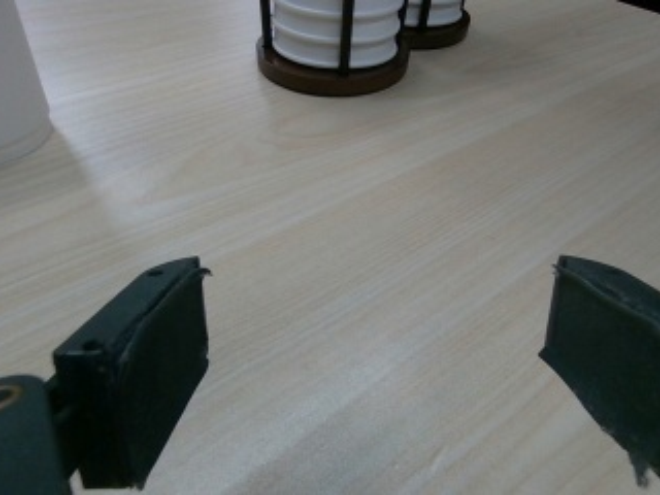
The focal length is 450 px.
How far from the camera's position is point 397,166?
0.237m

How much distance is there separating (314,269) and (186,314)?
10.0 cm

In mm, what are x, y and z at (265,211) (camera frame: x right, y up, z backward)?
(-30, 17, -208)

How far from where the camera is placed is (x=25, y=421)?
5.6 centimetres

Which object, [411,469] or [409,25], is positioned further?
[409,25]

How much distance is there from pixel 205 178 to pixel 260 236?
51mm

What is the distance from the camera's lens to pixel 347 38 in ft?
0.865

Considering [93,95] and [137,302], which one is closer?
[137,302]

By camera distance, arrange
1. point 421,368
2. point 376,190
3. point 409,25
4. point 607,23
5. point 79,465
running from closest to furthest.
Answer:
point 79,465, point 421,368, point 376,190, point 409,25, point 607,23

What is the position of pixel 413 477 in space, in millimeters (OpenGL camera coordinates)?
(24, -66, -128)

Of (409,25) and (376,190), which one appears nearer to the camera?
(376,190)

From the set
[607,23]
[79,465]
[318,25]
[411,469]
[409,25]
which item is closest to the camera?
[79,465]

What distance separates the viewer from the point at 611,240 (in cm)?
20.1

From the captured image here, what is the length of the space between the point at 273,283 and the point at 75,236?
90mm

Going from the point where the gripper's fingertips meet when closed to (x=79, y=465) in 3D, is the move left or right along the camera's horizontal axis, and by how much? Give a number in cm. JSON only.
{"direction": "left", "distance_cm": 4.9}

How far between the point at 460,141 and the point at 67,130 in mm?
222

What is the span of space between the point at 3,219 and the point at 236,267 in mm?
109

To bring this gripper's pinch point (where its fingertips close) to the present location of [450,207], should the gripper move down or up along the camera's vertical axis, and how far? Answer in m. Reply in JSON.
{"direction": "up", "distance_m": 0.027}

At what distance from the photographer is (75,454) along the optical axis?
0.065m

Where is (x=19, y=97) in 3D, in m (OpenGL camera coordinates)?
(-0.151, 0.073, -0.221)

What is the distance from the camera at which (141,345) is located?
70mm

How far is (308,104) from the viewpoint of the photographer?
0.279 meters

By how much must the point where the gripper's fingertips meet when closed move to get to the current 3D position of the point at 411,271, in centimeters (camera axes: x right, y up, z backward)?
(2.1, -0.2, -7.1)

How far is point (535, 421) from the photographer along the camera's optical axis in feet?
0.460

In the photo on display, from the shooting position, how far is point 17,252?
0.611 ft

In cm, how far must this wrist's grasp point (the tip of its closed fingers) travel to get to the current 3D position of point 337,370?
5.3

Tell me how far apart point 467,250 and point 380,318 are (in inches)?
2.16
